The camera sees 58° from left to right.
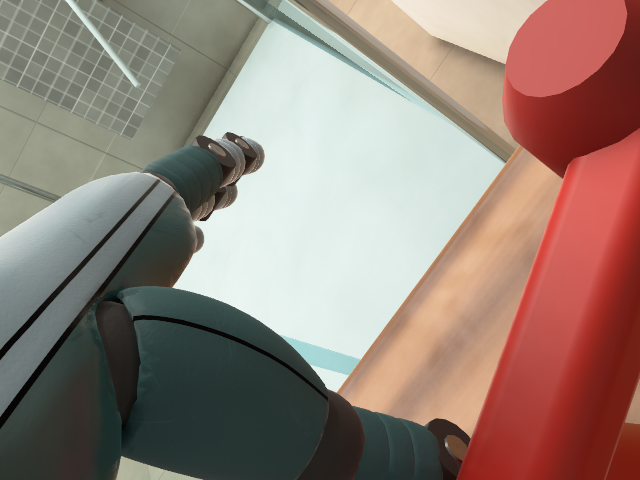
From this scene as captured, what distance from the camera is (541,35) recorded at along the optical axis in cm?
10.6

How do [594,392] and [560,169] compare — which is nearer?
[594,392]

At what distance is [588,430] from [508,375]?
0.048 ft

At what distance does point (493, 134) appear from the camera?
106.5 centimetres

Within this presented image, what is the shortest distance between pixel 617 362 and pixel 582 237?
0.068ft

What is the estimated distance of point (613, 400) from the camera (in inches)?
3.62

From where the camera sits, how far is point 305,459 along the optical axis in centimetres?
8.9

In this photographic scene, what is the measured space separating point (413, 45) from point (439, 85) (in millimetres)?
215

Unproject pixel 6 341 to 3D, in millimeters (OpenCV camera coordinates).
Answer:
(-35, 11, 64)

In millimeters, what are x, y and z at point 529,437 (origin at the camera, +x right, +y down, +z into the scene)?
(34, 32, 93)

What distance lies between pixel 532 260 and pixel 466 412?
0.072m

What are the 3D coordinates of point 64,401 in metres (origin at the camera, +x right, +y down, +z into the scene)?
(-0.028, 0.018, 0.064)

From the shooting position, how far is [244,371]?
0.082 meters

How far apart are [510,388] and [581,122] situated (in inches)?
1.85

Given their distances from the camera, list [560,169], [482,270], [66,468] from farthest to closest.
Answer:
1. [482,270]
2. [560,169]
3. [66,468]

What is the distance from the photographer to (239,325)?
8.6cm

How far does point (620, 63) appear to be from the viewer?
0.094 m

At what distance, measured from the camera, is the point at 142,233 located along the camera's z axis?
0.320 ft

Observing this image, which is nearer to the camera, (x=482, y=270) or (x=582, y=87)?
(x=582, y=87)

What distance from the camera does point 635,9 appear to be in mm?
95

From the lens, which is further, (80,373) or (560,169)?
(560,169)

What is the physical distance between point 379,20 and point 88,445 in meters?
1.937

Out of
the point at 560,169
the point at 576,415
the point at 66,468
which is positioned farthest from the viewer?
the point at 560,169
